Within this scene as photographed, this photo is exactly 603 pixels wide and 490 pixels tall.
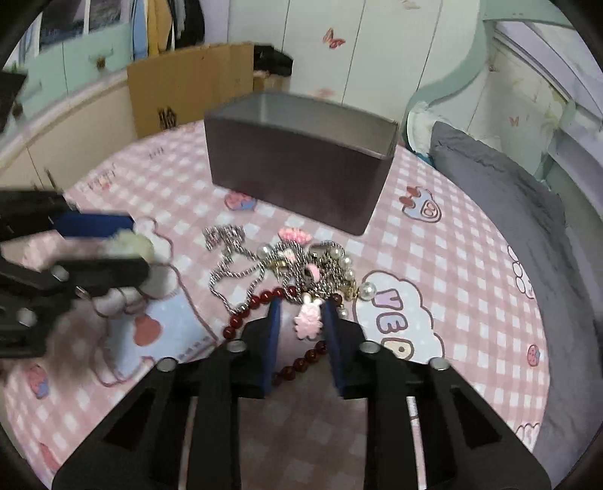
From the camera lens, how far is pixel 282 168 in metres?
0.155

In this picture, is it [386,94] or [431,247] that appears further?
[386,94]

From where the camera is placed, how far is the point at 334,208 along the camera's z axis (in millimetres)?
161

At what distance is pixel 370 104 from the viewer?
3.673 ft

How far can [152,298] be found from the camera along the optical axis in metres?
0.120

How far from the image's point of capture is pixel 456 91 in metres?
0.869

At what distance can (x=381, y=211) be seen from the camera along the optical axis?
0.194 meters

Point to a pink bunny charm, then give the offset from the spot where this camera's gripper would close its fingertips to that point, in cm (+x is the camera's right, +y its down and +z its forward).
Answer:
(308, 321), offset (0.3, 0.4, -0.8)

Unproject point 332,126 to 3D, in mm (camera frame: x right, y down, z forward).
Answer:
(31, -116, 204)

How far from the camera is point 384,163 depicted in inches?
4.86

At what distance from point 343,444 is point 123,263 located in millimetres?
136

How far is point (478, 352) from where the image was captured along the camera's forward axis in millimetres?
115

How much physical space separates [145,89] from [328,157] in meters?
0.923

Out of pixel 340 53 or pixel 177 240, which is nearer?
pixel 177 240

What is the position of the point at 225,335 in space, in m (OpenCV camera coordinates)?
(-0.039, 0.047, 0.112)

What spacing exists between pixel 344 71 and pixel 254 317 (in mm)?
1361

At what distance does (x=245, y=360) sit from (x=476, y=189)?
94.2cm

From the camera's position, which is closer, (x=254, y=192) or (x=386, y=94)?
(x=254, y=192)
